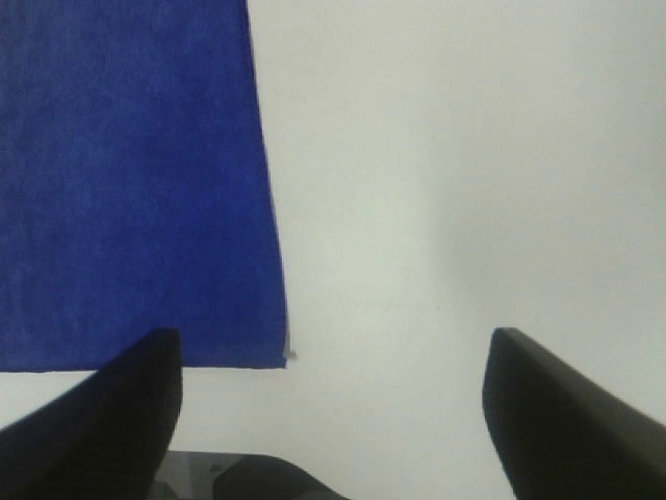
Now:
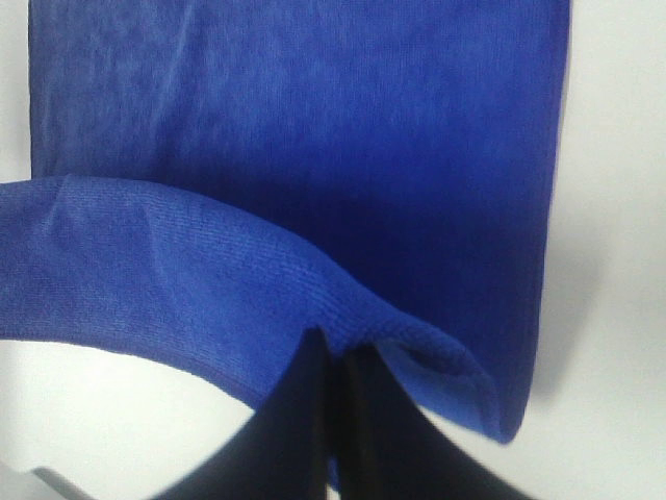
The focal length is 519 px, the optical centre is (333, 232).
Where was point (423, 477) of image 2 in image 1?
on the gripper
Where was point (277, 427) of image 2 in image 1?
on the gripper
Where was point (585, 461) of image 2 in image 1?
[325, 224]
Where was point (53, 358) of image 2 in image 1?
out of view
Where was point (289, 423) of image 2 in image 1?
on the gripper
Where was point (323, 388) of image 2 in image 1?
on the gripper
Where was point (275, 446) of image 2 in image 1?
on the gripper
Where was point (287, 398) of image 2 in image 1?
on the gripper
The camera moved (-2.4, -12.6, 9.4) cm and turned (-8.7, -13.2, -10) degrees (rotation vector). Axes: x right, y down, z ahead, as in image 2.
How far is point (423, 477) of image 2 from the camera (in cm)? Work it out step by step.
Match in image 1: it moves with the camera, so can't triangulate
Estimated depth ≈ 6.5 cm
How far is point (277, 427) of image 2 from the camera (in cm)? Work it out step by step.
Match in image 1: it moves with the camera, so can't triangulate
Estimated depth ≈ 7.7 cm
